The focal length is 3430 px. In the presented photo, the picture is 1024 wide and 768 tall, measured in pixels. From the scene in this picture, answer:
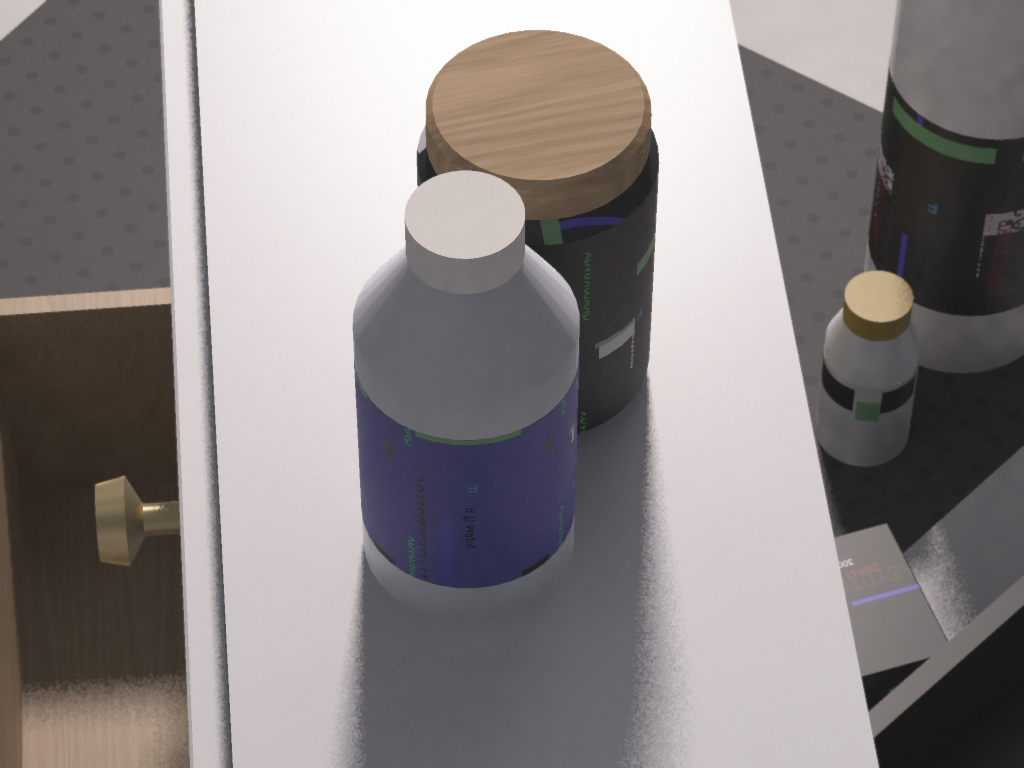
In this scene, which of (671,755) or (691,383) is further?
(691,383)

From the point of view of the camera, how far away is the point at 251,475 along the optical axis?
96.4 centimetres

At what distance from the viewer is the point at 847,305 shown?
1.50m

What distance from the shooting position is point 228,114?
1.06 metres

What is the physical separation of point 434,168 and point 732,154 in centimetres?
16.1

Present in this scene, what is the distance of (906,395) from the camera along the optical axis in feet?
5.02

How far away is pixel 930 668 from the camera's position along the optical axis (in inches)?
54.71

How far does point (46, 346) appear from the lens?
50.03 inches

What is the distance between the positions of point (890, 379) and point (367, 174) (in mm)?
521

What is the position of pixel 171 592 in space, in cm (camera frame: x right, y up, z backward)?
(-12.9, -7.9, -130.4)

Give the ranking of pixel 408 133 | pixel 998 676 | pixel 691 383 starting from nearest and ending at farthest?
pixel 691 383, pixel 408 133, pixel 998 676

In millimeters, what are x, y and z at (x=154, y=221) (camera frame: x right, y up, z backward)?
(-172, 78, -1654)

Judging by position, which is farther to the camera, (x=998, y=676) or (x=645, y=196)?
(x=998, y=676)

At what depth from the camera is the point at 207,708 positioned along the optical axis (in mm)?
932

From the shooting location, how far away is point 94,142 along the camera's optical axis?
168.9cm

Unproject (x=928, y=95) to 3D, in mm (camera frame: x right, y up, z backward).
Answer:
(179, 124, -1473)

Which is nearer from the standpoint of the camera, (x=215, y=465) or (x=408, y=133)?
(x=215, y=465)

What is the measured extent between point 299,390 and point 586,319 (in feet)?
0.33

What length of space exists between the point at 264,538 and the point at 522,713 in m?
0.09

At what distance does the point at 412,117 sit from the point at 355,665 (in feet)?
0.68

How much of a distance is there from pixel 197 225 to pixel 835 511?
55.9 cm

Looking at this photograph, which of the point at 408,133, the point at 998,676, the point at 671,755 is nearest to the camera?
the point at 671,755

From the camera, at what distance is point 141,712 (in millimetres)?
1268
